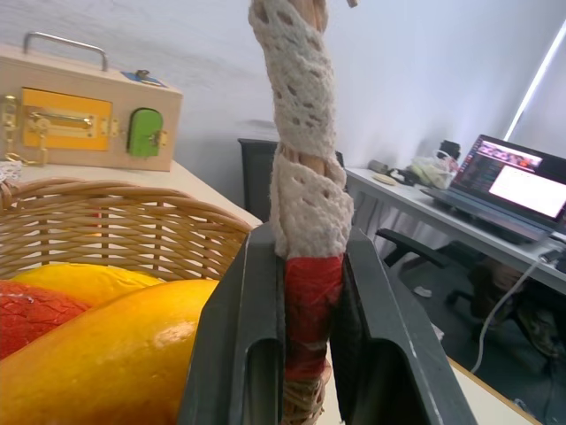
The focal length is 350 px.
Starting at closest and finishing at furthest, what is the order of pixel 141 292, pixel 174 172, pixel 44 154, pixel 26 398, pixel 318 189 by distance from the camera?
pixel 318 189 < pixel 26 398 < pixel 141 292 < pixel 44 154 < pixel 174 172

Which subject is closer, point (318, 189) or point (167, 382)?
point (318, 189)

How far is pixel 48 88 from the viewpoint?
43.0 cm

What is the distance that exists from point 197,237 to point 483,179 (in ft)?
4.180

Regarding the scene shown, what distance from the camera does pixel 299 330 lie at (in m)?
0.070

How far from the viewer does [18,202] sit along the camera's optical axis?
0.193 meters

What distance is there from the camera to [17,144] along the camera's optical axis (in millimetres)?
434

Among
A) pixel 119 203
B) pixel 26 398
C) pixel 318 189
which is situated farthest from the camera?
pixel 119 203

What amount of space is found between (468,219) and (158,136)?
3.153ft

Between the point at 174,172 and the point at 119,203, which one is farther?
the point at 174,172

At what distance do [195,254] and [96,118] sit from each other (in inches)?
14.07

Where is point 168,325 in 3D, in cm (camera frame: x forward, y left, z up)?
(10.3, 3.3, -3.4)

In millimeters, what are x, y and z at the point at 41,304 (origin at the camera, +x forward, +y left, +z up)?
(147, 101, -39)

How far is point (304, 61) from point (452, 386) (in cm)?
6.0

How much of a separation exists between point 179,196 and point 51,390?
0.136m

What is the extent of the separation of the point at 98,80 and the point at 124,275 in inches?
14.91

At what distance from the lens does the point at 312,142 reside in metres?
0.066

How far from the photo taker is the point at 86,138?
1.574 feet

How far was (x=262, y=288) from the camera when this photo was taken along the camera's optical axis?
2.43 inches

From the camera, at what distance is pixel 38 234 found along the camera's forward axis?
0.672 ft

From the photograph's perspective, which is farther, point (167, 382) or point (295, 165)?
point (167, 382)

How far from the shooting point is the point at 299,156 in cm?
6.6

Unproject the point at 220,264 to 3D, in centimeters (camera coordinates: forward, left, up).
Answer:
(22.1, 3.7, -3.3)
